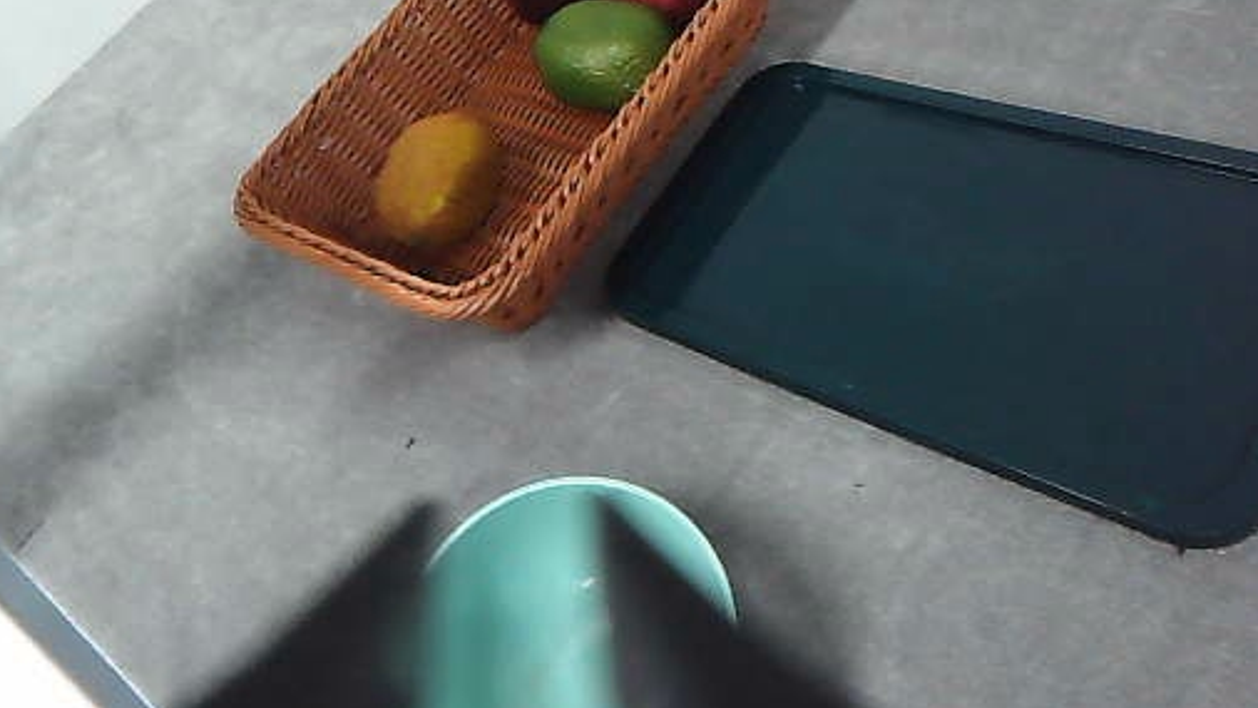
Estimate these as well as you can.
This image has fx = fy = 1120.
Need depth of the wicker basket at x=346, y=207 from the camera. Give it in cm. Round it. About 61 cm.
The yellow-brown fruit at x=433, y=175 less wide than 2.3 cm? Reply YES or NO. NO.
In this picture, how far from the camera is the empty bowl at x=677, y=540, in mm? About 387 mm.
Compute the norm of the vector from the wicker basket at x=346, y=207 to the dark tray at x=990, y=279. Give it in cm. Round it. About 32 cm.
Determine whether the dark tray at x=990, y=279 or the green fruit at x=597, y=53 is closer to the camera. The dark tray.
